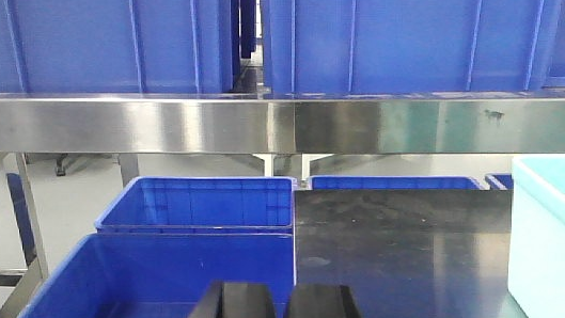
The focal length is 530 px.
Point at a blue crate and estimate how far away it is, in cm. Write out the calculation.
Pixel: (389, 30)
Edges: (264, 32), (555, 32)
Apparent size = 555 - 264 = 291 px
True size ≈ 32.2 cm
Depth = focal length * true size / apparent size = 530 * 32.2 / 291 = 58.6 cm
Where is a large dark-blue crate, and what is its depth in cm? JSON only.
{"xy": [123, 290], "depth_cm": 119.8}
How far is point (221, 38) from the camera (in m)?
0.593
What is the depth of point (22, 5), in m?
0.579
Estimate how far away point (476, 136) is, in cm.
55.6
